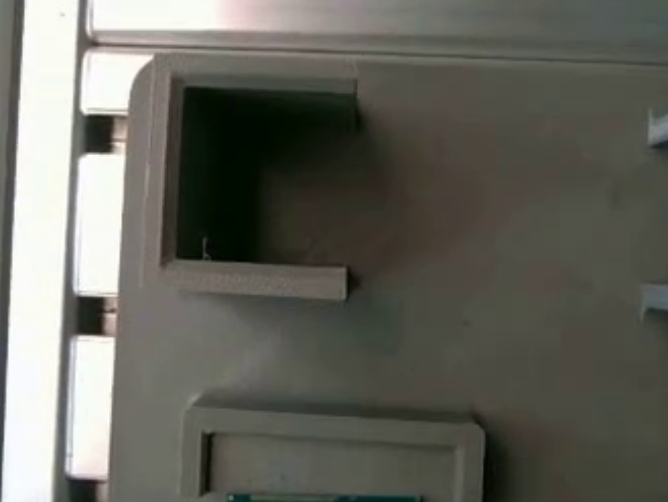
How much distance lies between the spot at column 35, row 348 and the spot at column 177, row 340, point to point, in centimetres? 3.4cm.
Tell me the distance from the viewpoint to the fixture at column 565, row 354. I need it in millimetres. 167mm.
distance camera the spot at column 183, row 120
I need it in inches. 5.2in.
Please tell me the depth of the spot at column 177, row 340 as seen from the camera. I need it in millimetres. 169mm.
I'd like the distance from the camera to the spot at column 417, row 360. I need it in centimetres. 16.8cm.
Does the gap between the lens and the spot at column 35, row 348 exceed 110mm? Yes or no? Yes.
